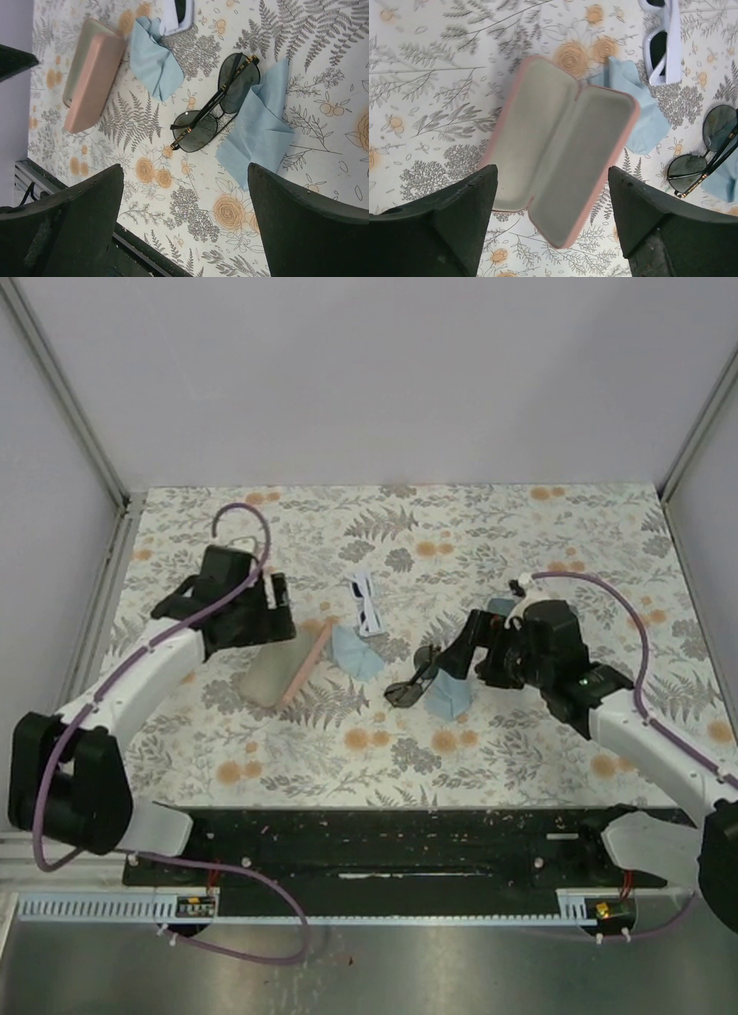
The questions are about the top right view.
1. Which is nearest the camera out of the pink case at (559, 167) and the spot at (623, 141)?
The spot at (623, 141).
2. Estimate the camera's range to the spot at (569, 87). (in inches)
The depth is 9.5 in.
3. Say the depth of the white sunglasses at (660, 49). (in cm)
Estimated at 25.9 cm.
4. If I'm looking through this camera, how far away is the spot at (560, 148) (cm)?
It's roughly 24.1 cm from the lens.
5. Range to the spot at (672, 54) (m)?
0.247 m.
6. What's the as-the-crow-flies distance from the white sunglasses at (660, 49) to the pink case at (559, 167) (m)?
Straight line: 0.180 m.
